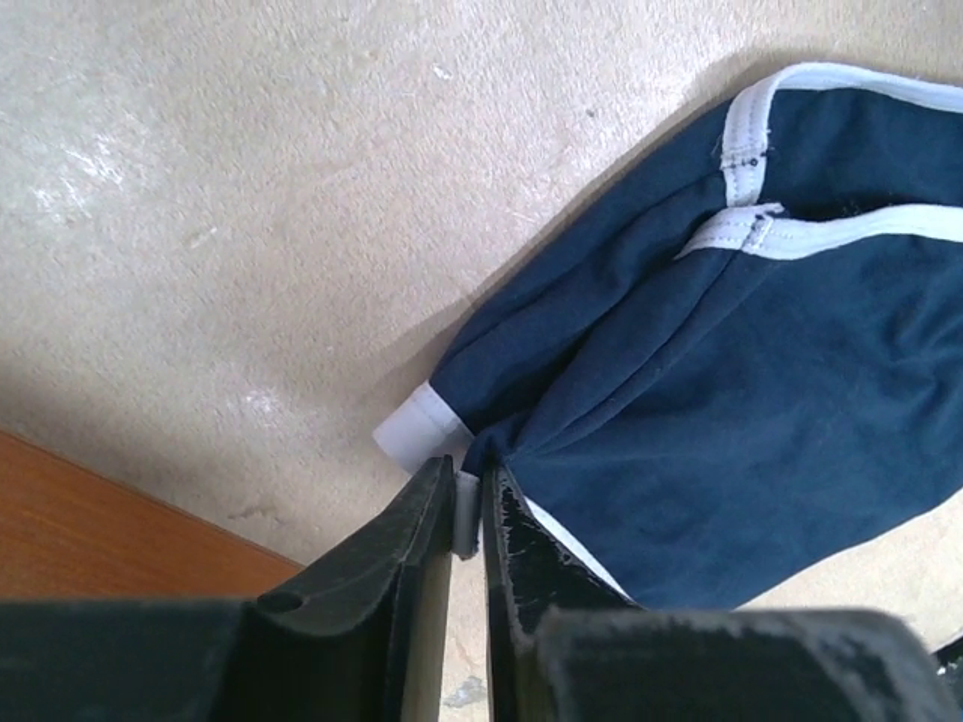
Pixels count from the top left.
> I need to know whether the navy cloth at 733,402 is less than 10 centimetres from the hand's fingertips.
Yes.
